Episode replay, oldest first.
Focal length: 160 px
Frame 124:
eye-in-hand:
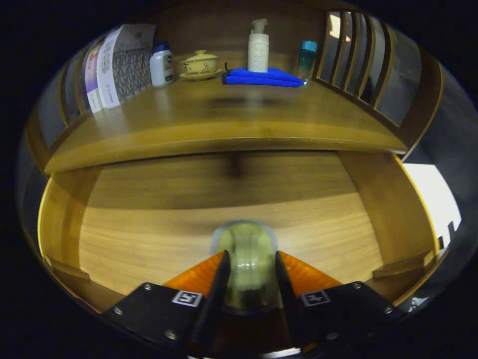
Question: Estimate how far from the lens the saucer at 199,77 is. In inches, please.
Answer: 10 in

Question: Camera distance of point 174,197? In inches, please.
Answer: 8 in

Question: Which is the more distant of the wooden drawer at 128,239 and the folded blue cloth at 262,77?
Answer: the folded blue cloth

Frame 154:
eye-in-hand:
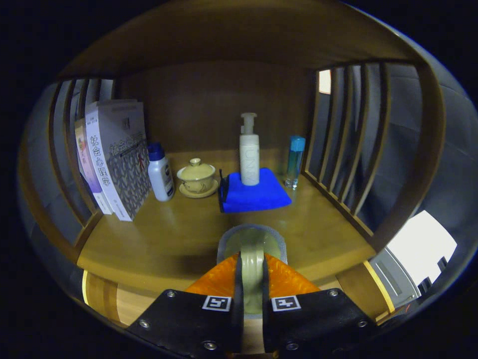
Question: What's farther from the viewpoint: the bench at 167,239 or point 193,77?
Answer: point 193,77

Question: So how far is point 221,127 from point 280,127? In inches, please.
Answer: 6 in

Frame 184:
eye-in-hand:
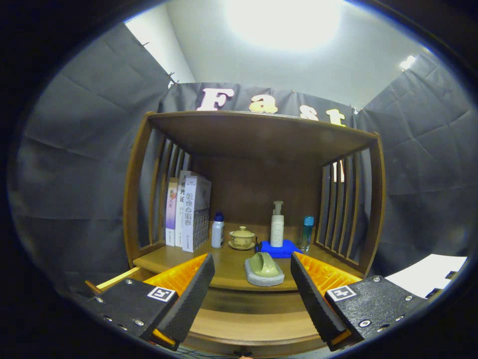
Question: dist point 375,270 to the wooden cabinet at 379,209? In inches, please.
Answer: 38 in

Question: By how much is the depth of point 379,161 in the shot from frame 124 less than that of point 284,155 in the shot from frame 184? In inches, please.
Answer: 14 in

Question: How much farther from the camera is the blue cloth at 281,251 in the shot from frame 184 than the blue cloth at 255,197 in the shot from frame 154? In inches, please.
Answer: 4 in

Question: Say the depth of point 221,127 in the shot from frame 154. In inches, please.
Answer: 15 in

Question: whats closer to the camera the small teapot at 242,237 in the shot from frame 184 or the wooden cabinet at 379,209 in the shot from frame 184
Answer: the wooden cabinet

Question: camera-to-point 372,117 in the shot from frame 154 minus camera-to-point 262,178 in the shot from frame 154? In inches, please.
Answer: 10 in

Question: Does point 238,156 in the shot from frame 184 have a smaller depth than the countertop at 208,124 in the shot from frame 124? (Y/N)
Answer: N

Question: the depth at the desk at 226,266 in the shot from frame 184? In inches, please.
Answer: 14 in

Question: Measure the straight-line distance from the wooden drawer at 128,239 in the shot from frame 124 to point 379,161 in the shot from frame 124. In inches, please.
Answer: 15 in

